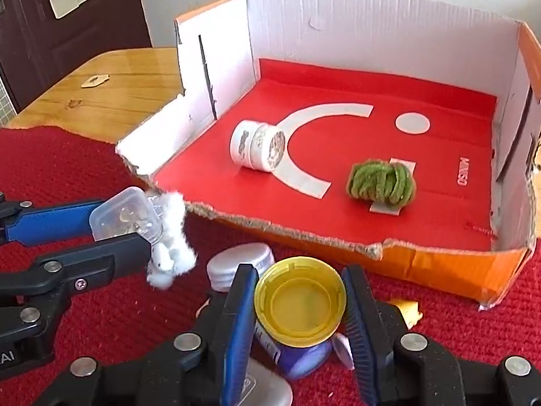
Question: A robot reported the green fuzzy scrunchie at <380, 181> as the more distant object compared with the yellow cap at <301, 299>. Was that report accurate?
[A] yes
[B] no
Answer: [A]

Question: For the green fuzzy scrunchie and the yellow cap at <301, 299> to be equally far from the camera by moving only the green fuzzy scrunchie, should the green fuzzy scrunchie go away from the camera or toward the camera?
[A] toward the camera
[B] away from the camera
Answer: [A]

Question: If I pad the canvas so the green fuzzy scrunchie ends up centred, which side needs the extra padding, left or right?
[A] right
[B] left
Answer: [A]

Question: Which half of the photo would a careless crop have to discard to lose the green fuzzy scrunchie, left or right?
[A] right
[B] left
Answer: [A]

